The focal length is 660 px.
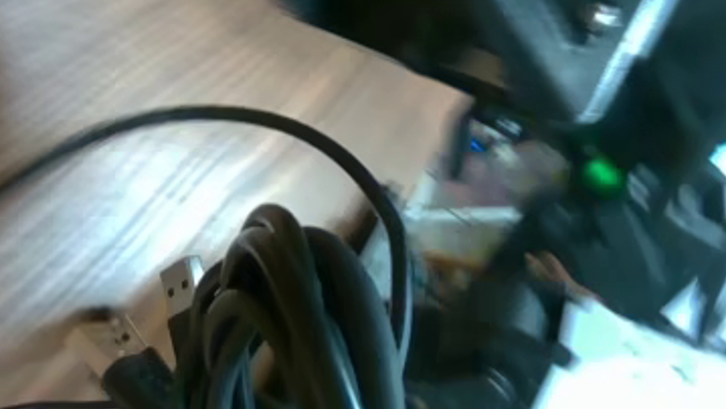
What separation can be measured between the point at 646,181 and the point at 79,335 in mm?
249

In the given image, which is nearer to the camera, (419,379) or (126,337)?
(126,337)

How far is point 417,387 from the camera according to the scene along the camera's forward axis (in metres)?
0.39

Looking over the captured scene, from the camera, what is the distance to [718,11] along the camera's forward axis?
9.27 inches

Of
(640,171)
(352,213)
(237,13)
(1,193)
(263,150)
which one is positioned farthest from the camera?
(352,213)

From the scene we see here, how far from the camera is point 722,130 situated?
0.26 metres

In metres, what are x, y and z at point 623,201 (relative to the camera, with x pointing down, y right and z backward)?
(-0.001, 0.113, -0.282)

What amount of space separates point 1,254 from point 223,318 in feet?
0.61

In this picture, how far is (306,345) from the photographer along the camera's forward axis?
0.256 ft

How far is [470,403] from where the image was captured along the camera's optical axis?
0.38 meters

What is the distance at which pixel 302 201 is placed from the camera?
0.44 meters

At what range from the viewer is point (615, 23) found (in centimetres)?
15.7

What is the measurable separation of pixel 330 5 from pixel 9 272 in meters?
0.16

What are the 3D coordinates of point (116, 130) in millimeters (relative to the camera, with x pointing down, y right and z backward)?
(-34, -112, -299)

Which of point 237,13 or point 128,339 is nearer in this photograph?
point 128,339

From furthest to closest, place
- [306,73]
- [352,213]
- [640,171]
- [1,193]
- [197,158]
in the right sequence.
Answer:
[352,213], [306,73], [197,158], [640,171], [1,193]

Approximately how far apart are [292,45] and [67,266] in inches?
8.40

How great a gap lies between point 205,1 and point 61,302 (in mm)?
173

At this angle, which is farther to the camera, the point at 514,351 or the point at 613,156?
the point at 514,351

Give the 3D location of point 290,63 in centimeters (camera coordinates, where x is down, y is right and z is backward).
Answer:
(-9.1, -4.7, -42.6)

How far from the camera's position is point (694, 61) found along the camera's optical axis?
0.25 m

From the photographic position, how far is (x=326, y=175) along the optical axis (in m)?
0.47

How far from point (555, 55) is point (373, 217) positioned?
372mm
